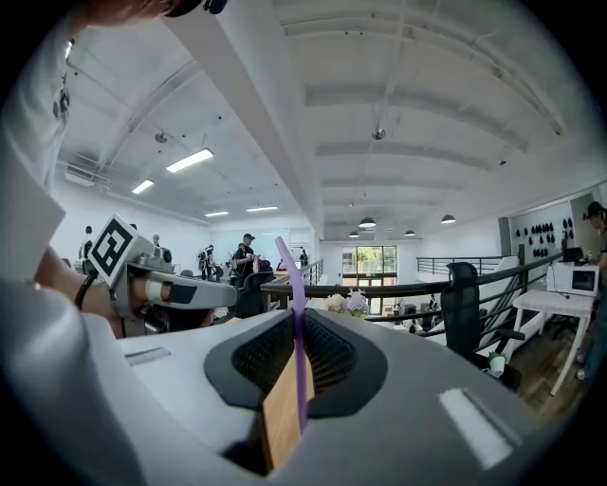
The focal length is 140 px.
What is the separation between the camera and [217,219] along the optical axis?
6389 millimetres

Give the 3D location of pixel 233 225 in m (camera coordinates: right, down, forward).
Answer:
(-3.184, -0.736, 6.311)

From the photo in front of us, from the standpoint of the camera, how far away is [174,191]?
4.644m

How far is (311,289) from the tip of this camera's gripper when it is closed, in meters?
0.922

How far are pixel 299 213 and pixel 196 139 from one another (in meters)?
4.442

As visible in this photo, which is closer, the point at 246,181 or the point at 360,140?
the point at 360,140

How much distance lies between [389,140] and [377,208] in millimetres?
3743

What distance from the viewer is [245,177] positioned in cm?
438.7

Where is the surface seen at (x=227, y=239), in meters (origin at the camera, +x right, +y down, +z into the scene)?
(-3.491, -0.071, 6.253)

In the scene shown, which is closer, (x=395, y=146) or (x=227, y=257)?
(x=395, y=146)

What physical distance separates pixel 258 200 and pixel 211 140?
3.482 m

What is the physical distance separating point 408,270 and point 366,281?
7.684 ft

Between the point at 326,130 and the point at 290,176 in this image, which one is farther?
the point at 326,130

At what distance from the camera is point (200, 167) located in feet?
11.514

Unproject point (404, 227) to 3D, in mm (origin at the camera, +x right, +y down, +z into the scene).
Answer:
(5471, -740, 6696)

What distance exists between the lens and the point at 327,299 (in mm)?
664

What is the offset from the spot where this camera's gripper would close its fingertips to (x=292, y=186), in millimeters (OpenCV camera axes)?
(-124, -812, 1808)

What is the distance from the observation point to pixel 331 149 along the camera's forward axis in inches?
124.10

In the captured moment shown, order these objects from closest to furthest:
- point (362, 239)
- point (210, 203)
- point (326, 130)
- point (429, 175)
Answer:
point (326, 130), point (429, 175), point (210, 203), point (362, 239)

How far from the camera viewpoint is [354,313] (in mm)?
592

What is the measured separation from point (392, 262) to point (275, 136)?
8.064 metres

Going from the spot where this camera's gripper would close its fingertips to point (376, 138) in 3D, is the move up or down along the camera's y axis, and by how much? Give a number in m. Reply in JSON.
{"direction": "up", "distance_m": 1.558}

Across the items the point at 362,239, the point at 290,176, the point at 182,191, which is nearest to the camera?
the point at 290,176

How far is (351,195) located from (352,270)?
3.984 metres

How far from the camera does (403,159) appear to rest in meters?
3.114

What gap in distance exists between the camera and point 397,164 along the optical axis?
3.360 meters

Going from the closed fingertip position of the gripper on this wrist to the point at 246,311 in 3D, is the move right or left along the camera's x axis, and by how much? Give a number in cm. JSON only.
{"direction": "left", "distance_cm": 47.5}
